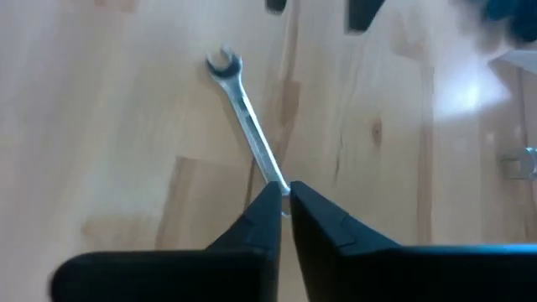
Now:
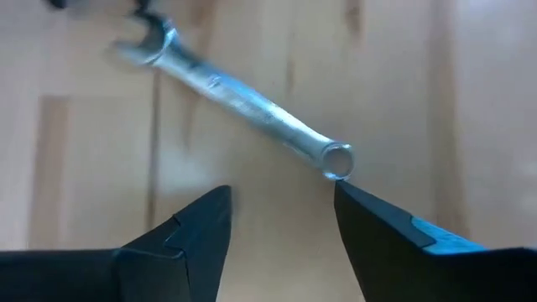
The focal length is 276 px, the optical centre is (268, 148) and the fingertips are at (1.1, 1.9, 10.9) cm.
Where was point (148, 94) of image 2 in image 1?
[247, 170]
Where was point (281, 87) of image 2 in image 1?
[331, 174]
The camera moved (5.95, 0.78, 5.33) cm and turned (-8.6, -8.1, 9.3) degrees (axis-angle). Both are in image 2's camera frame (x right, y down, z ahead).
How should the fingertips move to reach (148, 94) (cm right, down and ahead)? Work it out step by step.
Same point in image 1: (247, 170)
Lens distortion: small
Without the rotation = (247, 170) rotated by (8.6, 8.1, -9.3) degrees = (286, 129)
Disparity in x = 286 - 148 = 138 px
Pixels from centre = 286 - 268 = 18 px
Depth = (focal length * move right - pixels from centre * move ahead) / disparity = (276 * 5.95 - 18 * 5.33) / 138 = (1642.2 - 95.94) / 138 = 1546.26 / 138 = 11.2 cm
Right of the camera = (x - centre x) * depth / focal length = (148 - 268) * 11.2 / 276 = -4.9 cm
Down from the camera = (y - centre y) * depth / focal length = (94 - 148) * 11.2 / 276 = -2.2 cm
Offset = (right, down, depth) - fingertips = (-4.9, -2.2, 11.2) - (1.1, 1.9, 10.9) = (-6.0, -4.1, 0.3) cm
Would closing now pinch that exact spot? no
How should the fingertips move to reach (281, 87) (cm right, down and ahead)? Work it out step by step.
Same point in image 1: (331, 174)
Lens distortion: small
Without the rotation = (331, 174) rotated by (8.6, 8.1, -9.3) degrees = (374, 119)
Disparity in x = 374 - 281 = 93 px
Pixels from centre = 374 - 268 = 106 px
Depth = (focal length * move right - pixels from centre * move ahead) / disparity = (276 * 5.95 - 106 * 5.33) / 93 = (1642.2 - 564.98) / 93 = 1077.22 / 93 = 11.6 cm
Right of the camera = (x - centre x) * depth / focal length = (281 - 268) * 11.6 / 276 = 0.5 cm
Down from the camera = (y - centre y) * depth / focal length = (87 - 148) * 11.6 / 276 = -2.6 cm
Offset = (right, down, depth) - fingertips = (0.5, -2.6, 11.6) - (1.1, 1.9, 10.9) = (-0.6, -4.5, 0.7) cm
Would closing now pinch that exact spot? no
